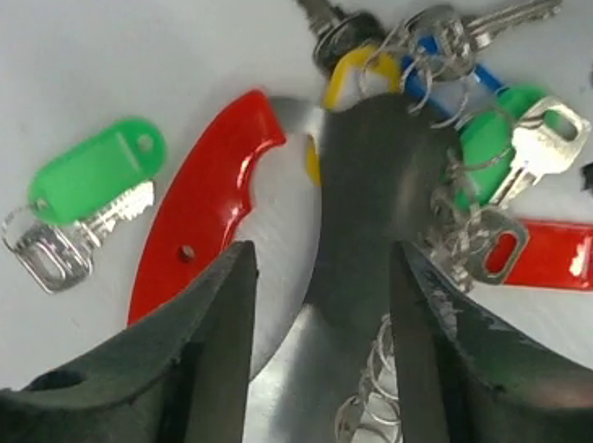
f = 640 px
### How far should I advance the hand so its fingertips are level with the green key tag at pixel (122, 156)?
Roughly 5.7 centimetres.

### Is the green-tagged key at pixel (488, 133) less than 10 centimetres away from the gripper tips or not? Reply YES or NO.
YES.

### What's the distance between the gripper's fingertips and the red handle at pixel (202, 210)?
Roughly 7.2 centimetres.

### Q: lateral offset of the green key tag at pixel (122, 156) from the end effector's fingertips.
6.5 centimetres left.

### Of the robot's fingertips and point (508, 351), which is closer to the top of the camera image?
The robot's fingertips.

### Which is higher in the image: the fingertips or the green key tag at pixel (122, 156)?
The green key tag at pixel (122, 156).

